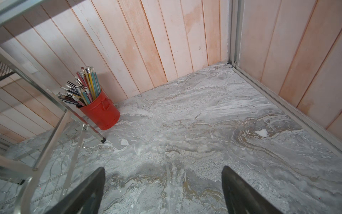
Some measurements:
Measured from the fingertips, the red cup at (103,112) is 37 cm away.
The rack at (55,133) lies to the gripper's left.
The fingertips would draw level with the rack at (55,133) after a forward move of 14 cm.
